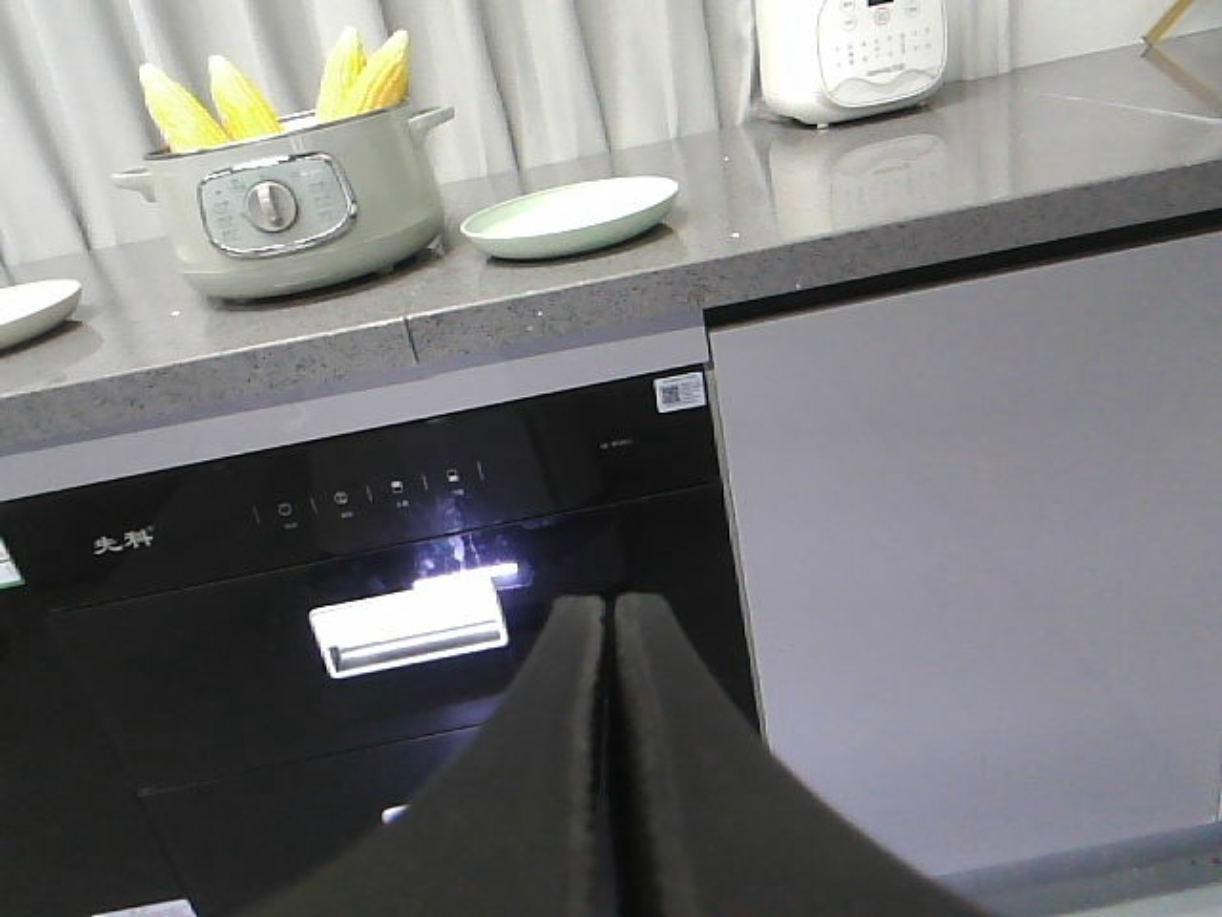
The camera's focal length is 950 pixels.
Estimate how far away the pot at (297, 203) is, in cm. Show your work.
Actual span ≈ 12.5 cm
Opposite edges: (279, 133), (319, 285)
Apparent span = sqrt((319 - 279)^2 + (285 - 133)^2) = 157 px
Distance = focal length * actual span / apparent span = 950 * 12.5 / 157 = 75.6 cm
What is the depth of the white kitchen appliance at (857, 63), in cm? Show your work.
Actual span ≈ 22.2 cm
Opposite edges: (760, 63), (946, 63)
Apparent span = 946 - 760 = 186 px
Distance = focal length * actual span / apparent span = 950 * 22.2 / 186 = 113.4 cm
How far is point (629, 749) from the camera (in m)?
0.096
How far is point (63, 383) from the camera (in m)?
0.742
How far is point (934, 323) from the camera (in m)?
0.769
